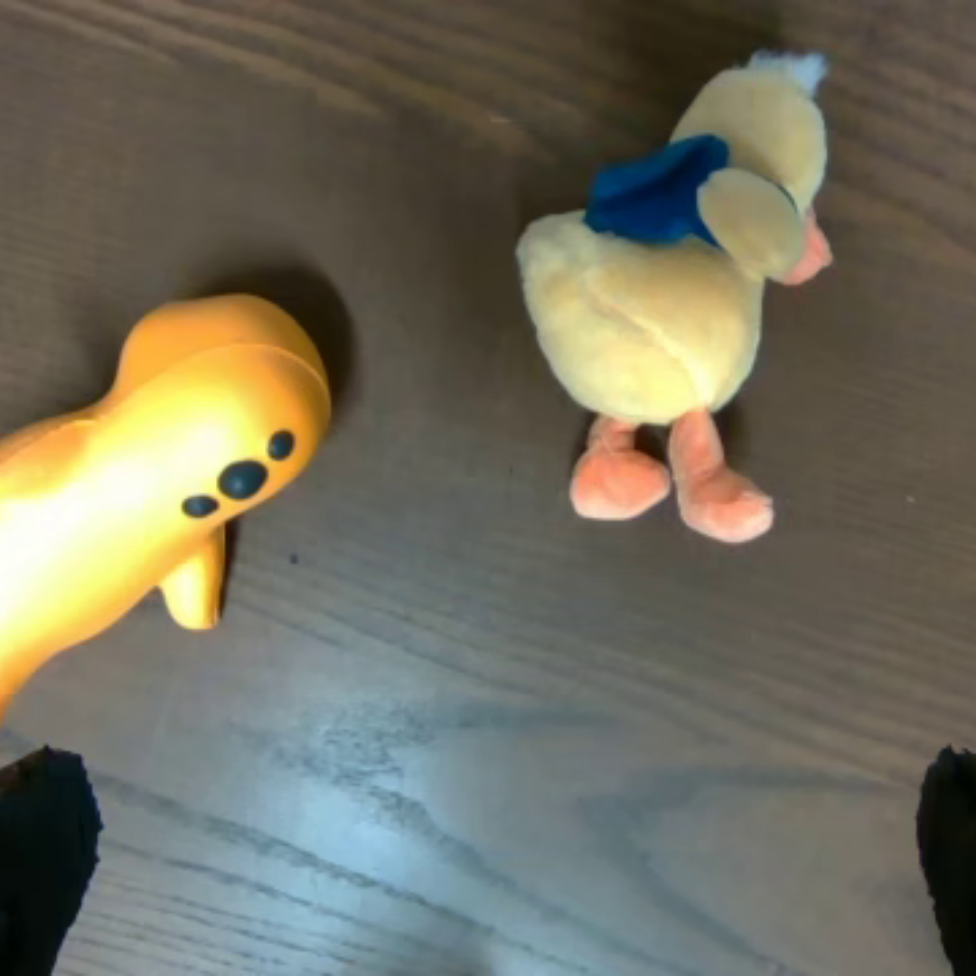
If this photo were rotated 180 degrees, which would then sit nearer the top edge, the orange toy or the plush duck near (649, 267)?
the orange toy
If a robot used the orange toy's position as its estimate of where the plush duck is, which way would that estimate be off in the image, left or right?
left
If the orange toy drifted to the right in the image, would it gain clearance from the plush duck?
no
